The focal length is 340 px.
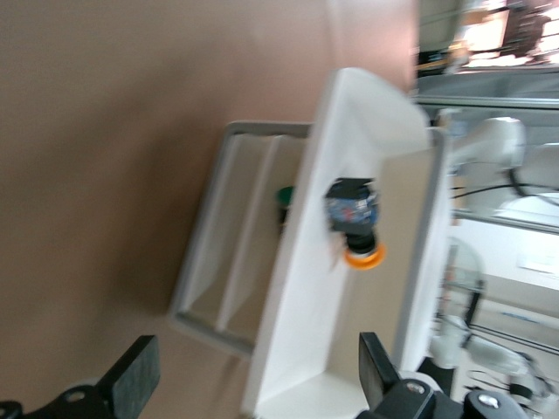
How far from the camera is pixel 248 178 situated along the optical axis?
0.47 m

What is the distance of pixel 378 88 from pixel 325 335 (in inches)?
9.44

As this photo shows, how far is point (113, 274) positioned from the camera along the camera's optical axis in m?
0.37

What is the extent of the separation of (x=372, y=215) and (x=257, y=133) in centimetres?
23.0

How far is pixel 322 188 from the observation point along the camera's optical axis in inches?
10.67

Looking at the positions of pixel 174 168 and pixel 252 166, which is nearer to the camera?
pixel 174 168

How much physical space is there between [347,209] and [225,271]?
24.1cm

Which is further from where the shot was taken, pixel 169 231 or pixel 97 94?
pixel 169 231

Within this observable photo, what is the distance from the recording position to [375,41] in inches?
38.50

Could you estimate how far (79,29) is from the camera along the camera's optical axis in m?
0.29

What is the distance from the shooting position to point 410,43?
1.34 metres

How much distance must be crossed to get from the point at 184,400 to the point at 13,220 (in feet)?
1.22

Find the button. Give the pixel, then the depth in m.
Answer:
(354, 223), 0.290 m

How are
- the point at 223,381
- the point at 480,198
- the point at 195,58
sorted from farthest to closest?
1. the point at 480,198
2. the point at 223,381
3. the point at 195,58

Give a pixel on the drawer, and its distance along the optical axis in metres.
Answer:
(314, 289), 0.297 metres

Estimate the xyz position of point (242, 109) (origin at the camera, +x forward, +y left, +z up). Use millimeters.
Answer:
(506, 60, 155)

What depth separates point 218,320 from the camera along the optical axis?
40.3 centimetres

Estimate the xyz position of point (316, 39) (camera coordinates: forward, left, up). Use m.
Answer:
(0.668, -0.068, 0.345)

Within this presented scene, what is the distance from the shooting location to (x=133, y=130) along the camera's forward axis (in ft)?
1.17
